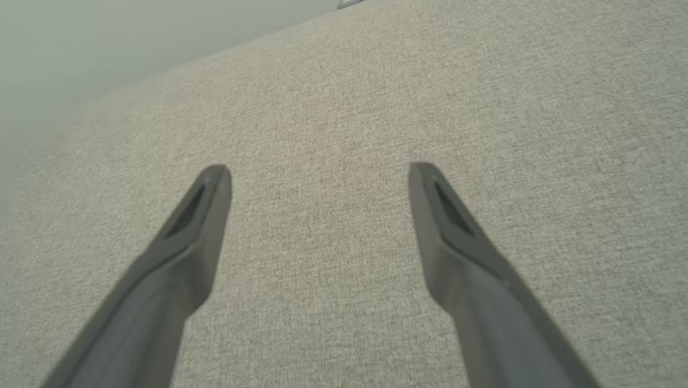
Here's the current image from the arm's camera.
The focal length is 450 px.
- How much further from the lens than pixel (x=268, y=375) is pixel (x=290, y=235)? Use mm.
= 41
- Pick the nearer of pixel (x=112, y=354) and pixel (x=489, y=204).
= pixel (x=112, y=354)
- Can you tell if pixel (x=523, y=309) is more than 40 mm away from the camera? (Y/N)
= Y
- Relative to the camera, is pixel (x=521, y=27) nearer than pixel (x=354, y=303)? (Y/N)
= N
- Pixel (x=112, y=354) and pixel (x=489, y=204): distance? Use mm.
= 191
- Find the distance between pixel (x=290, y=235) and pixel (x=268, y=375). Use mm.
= 72
